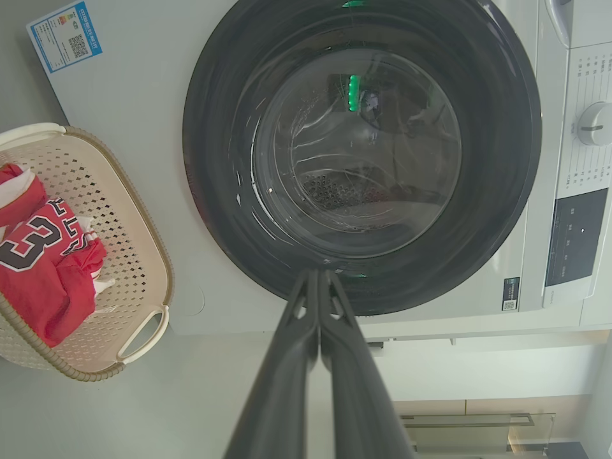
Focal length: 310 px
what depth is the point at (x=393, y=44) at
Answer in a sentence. The camera sees the point at (x=393, y=44) at a depth of 0.385m.
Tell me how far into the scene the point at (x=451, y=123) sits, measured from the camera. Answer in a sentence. The point at (x=451, y=123) sits 0.415m from the camera.
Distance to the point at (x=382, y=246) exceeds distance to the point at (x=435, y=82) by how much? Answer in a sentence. The difference in camera distance, the point at (x=382, y=246) minus the point at (x=435, y=82), is 0.100m.
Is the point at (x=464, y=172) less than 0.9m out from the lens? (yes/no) yes
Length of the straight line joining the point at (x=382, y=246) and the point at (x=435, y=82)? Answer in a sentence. The actual distance between the point at (x=382, y=246) and the point at (x=435, y=82) is close to 0.237m.
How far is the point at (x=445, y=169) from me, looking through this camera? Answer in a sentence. From where the picture was taken, the point at (x=445, y=169) is about 0.442m away.
